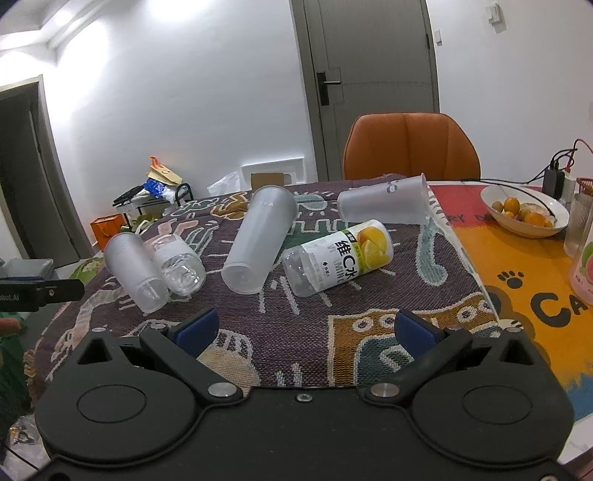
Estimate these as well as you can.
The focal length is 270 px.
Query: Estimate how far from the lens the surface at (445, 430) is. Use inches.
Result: Roughly 1.5 inches
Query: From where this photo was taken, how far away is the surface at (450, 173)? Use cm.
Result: Roughly 82.2 centimetres
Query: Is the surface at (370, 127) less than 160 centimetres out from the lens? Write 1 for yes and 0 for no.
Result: 1
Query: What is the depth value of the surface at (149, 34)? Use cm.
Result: Roughly 139.7 centimetres
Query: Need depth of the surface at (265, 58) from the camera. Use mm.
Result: Roughly 1516 millimetres
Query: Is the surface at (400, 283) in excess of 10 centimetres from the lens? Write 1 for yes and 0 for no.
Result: 1
